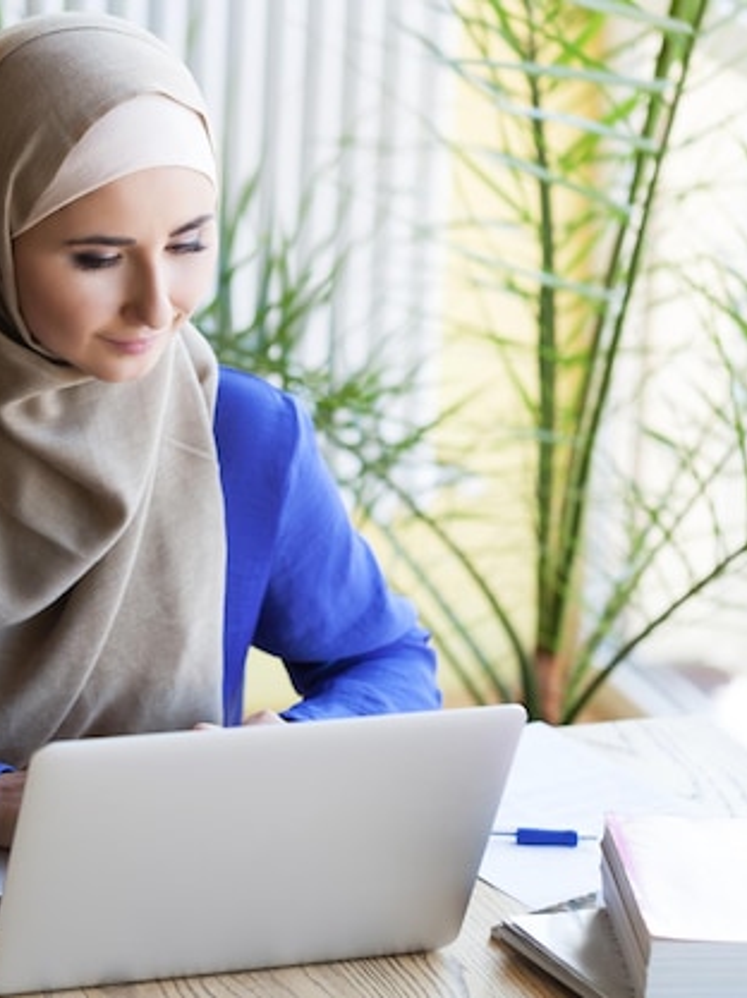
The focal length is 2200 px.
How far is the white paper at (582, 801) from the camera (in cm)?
178.6
